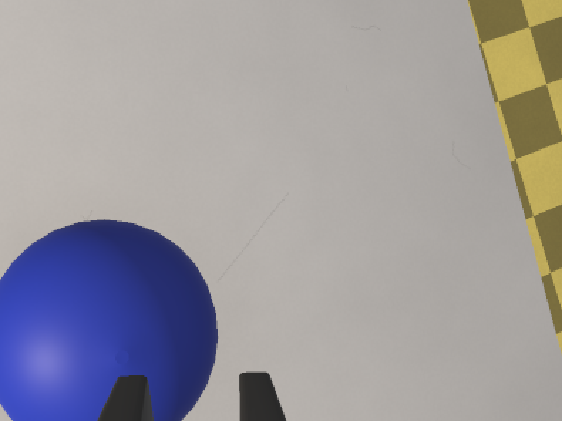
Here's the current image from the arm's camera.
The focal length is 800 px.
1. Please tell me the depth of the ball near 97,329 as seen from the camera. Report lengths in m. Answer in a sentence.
Seen from the camera, the ball near 97,329 lies at a depth of 0.153 m.
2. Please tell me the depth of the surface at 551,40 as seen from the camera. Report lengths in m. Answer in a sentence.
Seen from the camera, the surface at 551,40 lies at a depth of 0.251 m.
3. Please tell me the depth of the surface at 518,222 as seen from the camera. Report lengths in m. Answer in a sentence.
Seen from the camera, the surface at 518,222 lies at a depth of 0.248 m.
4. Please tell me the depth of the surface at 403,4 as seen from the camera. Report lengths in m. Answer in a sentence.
Seen from the camera, the surface at 403,4 lies at a depth of 0.232 m.
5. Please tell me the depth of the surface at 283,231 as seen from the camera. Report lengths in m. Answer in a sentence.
Seen from the camera, the surface at 283,231 lies at a depth of 0.220 m.
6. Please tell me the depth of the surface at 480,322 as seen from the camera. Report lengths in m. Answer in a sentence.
Seen from the camera, the surface at 480,322 lies at a depth of 0.243 m.
